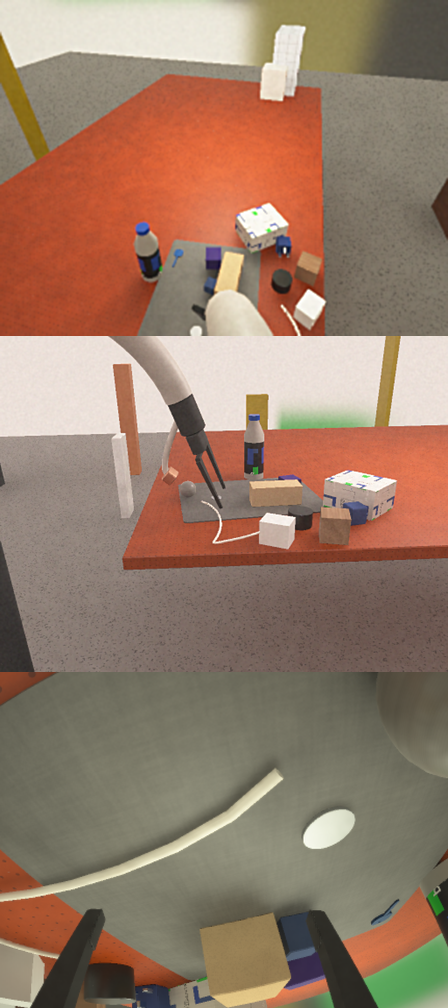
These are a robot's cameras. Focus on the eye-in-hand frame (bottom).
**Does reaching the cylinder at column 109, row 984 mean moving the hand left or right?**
My answer: left.

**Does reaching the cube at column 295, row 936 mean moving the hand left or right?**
My answer: right.

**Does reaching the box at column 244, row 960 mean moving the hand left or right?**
My answer: right.

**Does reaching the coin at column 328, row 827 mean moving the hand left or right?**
My answer: right.

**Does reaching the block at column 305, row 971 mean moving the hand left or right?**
My answer: right.

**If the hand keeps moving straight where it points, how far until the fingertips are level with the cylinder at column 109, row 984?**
0.038 m in the pointing direction.

